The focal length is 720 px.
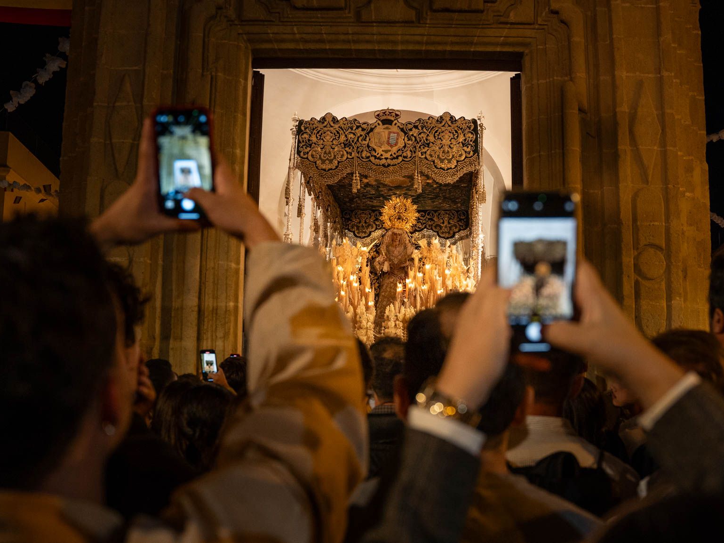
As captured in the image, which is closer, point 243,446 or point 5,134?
point 243,446

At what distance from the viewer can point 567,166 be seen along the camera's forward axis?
828 cm

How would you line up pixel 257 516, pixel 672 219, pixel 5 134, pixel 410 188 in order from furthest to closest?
pixel 5 134 → pixel 410 188 → pixel 672 219 → pixel 257 516

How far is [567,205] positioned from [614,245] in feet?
24.7

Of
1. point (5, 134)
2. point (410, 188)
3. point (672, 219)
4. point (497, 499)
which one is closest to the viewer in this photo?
point (497, 499)

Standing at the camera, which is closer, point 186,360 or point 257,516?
point 257,516

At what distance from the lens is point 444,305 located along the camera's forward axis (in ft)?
5.75

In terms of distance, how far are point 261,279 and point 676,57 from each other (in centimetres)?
885

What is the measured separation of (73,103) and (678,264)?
24.7ft

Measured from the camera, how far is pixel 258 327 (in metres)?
1.18

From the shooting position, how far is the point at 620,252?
8078 mm

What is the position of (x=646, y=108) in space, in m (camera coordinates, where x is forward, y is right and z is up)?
(8.33, 3.33, 1.91)

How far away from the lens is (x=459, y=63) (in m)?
9.11

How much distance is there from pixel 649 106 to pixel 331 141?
5.37 meters

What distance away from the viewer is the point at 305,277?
3.89 ft

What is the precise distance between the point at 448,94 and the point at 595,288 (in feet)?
49.1

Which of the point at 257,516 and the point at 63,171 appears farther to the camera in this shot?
the point at 63,171

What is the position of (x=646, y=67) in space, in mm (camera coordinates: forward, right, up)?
(8477, 3388, 2431)

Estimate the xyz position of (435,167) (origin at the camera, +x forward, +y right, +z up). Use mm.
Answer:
(12246, 1267, 1778)

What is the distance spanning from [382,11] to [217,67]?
2.13 m

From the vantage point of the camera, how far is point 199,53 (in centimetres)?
868

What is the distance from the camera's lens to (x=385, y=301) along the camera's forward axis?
1346cm

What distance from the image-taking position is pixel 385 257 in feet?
44.4
